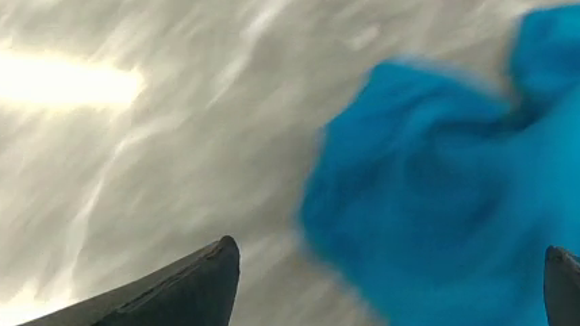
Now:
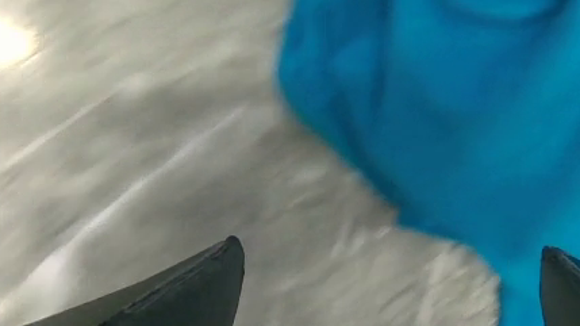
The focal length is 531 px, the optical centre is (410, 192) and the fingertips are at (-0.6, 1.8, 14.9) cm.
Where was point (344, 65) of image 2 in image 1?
[351, 213]
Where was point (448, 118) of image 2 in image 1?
[419, 264]
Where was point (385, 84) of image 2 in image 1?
[378, 232]
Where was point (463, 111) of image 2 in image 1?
[431, 260]
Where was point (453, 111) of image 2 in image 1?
[422, 264]
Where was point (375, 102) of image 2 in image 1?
[370, 243]
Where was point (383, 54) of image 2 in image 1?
[379, 210]
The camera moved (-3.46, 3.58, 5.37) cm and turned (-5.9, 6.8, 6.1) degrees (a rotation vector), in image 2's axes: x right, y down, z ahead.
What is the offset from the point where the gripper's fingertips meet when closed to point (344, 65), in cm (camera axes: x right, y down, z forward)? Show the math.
In image 1: (351, 213)
Lens distortion: small
Corrected for the turn = (351, 213) rotated by (5.9, -6.8, -6.1) degrees = (286, 168)
Shift in y = 168 - 65 = 103 px
Pixels from centre = 168 - 192 = -24 px
Depth = (focal length * move down - pixels from centre * move ahead) / shift = (531 * 3.58 - (-24) * 5.37) / 103 = (1900.98 - (-128.88)) / 103 = 2029.86 / 103 = 19.7 cm
Right of the camera = (x - centre x) * depth / focal length = (344 - 410) * 19.7 / 531 = -2.4 cm
Down from the camera = (y - centre y) * depth / focal length = (65 - 192) * 19.7 / 531 = -4.7 cm
From the fingertips = (right, down, depth) - fingertips = (-2.4, -4.7, 19.7) - (-0.6, 1.8, 14.9) = (-1.8, -6.5, 4.8) cm
Is that point where the fingertips would close? no
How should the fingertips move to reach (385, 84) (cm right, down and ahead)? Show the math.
In image 1: (378, 232)
Lens distortion: small
Corrected for the turn = (378, 232) rotated by (5.9, -6.8, -6.1) degrees = (316, 184)
Shift in y = 184 - 84 = 100 px
Pixels from centre = 184 - 192 = -8 px
Depth = (focal length * move down - pixels from centre * move ahead) / shift = (531 * 3.58 - (-8) * 5.37) / 100 = (1900.98 - (-42.96)) / 100 = 1943.94 / 100 = 19.4 cm
Right of the camera = (x - centre x) * depth / focal length = (385 - 410) * 19.4 / 531 = -0.9 cm
Down from the camera = (y - centre y) * depth / focal length = (84 - 192) * 19.4 / 531 = -3.9 cm
From the fingertips = (right, down, depth) - fingertips = (-0.9, -3.9, 19.4) - (-0.6, 1.8, 14.9) = (-0.3, -5.7, 4.5) cm
Is that point where the fingertips would close? no
